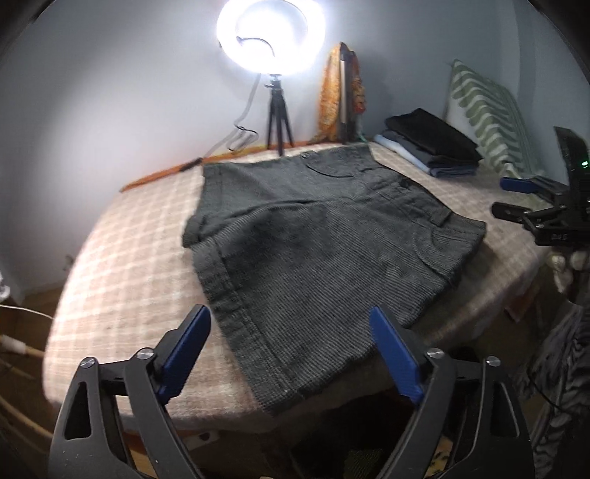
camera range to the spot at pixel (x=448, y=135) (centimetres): 45.2
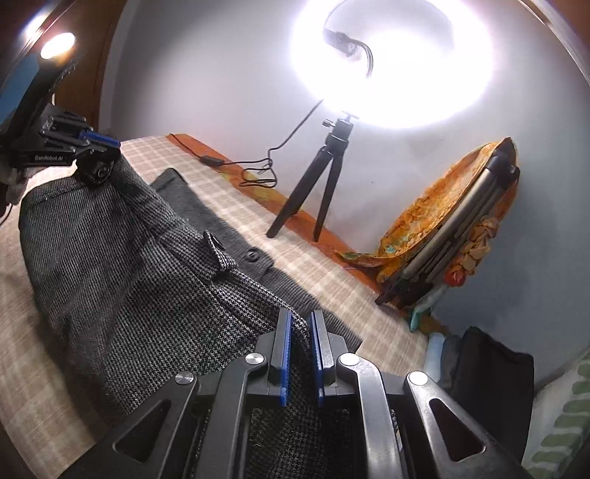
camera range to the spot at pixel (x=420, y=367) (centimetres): 27.3
